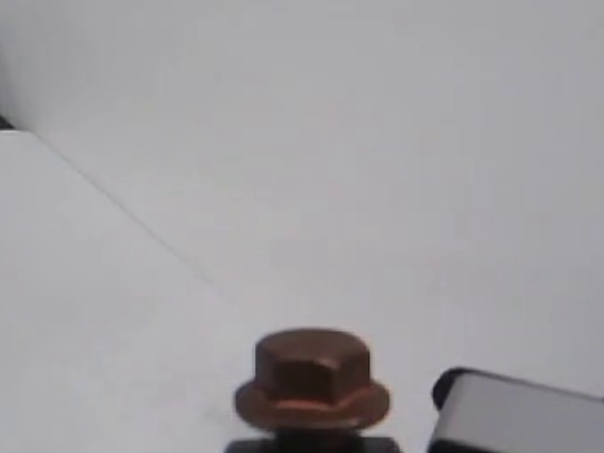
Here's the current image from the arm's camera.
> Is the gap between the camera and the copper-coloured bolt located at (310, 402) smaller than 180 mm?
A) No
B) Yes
B
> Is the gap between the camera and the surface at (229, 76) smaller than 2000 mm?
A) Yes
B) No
A
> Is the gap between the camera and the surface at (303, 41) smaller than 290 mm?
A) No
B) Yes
A
